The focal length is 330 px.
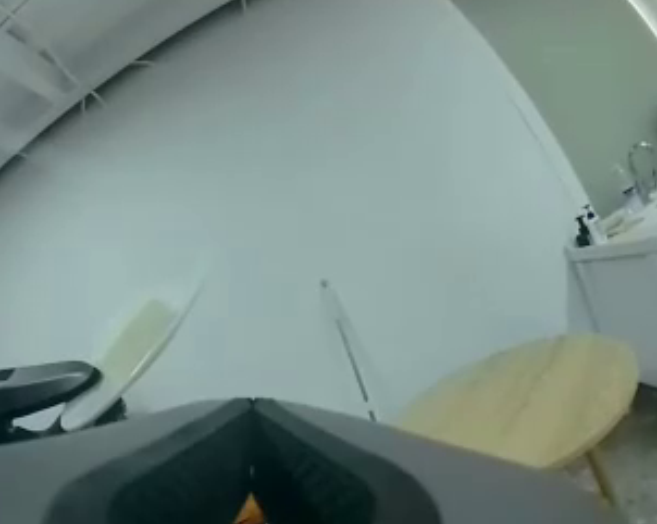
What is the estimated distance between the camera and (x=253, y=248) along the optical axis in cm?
142.2

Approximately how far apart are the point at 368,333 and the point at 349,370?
0.17 meters

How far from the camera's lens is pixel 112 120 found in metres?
1.54

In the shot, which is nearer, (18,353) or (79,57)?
(79,57)

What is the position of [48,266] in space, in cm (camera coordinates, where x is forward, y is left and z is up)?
(152.4, 165.1, -4.5)

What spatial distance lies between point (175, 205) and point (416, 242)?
112.9 centimetres

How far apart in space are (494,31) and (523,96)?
0.53 metres

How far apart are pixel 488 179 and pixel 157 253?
155.2cm

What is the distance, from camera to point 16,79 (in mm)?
1110

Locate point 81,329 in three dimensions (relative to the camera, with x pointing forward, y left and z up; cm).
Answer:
(147.9, 134.1, -39.7)

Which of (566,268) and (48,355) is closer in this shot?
(566,268)

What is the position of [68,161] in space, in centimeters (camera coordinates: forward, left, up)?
(155.4, 156.3, 61.3)

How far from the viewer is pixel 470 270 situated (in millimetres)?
1341

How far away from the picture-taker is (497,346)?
4.312 feet

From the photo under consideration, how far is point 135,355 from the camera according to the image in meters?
0.19

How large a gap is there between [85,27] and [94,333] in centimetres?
172.8

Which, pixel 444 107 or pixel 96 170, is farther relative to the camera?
pixel 96 170

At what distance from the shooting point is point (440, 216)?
136.3 centimetres

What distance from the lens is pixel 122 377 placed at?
18.6cm

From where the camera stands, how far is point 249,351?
139.7cm

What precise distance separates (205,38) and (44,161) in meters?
1.32
